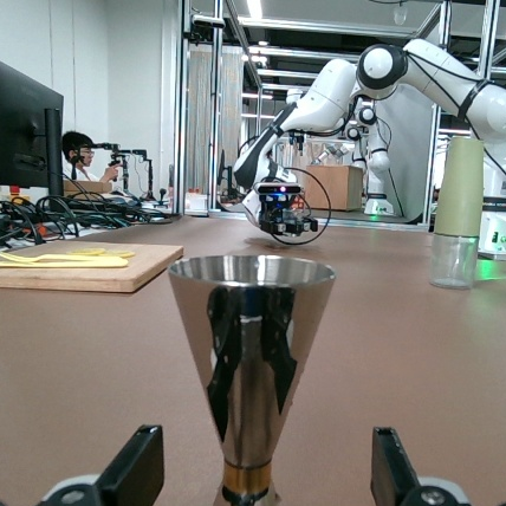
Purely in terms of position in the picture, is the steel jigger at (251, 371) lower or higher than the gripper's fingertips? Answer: In the picture, the steel jigger at (251, 371) appears higher than the gripper's fingertips.
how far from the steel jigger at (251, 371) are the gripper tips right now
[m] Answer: That's about 0.063 m.
